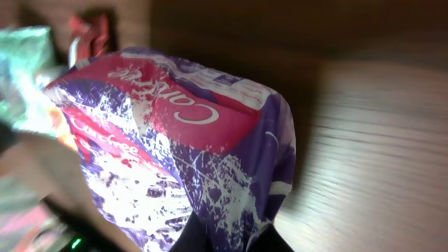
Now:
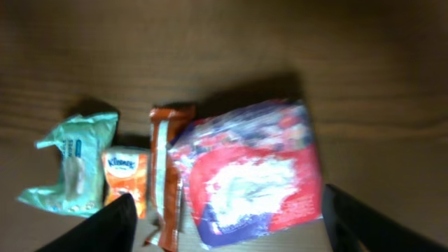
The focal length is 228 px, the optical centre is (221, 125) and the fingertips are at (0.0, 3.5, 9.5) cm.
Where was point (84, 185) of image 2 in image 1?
[30, 108]
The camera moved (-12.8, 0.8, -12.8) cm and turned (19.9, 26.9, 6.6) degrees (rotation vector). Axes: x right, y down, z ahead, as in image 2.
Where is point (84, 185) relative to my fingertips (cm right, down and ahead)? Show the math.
Match in image 1: (30, 108)
Lens distortion: small
Corrected for the turn = (30, 108) rotated by (-19.9, -26.9, -6.6) degrees = (-351, 275)
Shift in x = -351 - 84 = -435 px
Pixels from centre = -351 - 221 = -572 px
Depth = (focal length * move right - pixels from centre * move ahead) / shift = (228 * (-12.8) - (-572) * (-12.8)) / (-435) = (-2918.4 - 7321.6) / (-435) = -10240 / (-435) = 23.5 cm
Right of the camera ≈ -14.4 cm
Down from the camera ≈ 6.2 cm
From the fingertips = (right, down, depth) - fingertips = (-14.4, 6.2, 23.5) - (0.0, 3.5, 9.5) = (-14.4, 2.7, 14.0) cm
Would the fingertips close on that exact spot? no
